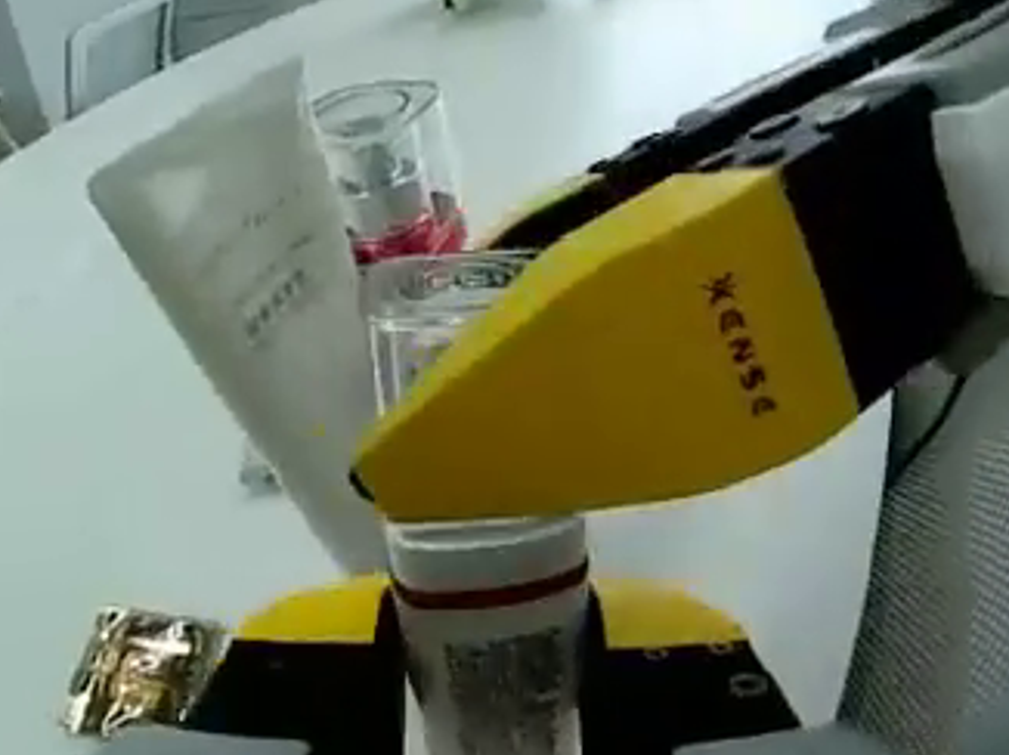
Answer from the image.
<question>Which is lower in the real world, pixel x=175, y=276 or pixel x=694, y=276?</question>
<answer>It's pixel x=175, y=276.</answer>
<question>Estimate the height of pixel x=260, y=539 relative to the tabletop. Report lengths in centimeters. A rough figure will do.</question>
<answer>It's 0 centimeters up.</answer>
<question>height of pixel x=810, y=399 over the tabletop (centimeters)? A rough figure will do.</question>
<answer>Its height is 18 centimeters.</answer>
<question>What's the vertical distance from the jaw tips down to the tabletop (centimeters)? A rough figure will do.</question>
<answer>The tips are 11 centimeters up.</answer>
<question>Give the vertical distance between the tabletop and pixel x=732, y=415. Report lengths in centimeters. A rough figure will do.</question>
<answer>It's 18 centimeters up.</answer>
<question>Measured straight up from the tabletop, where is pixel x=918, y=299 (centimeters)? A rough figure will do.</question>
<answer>Its height is 18 centimeters.</answer>
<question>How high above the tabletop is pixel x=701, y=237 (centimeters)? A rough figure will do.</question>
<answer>Its height is 19 centimeters.</answer>
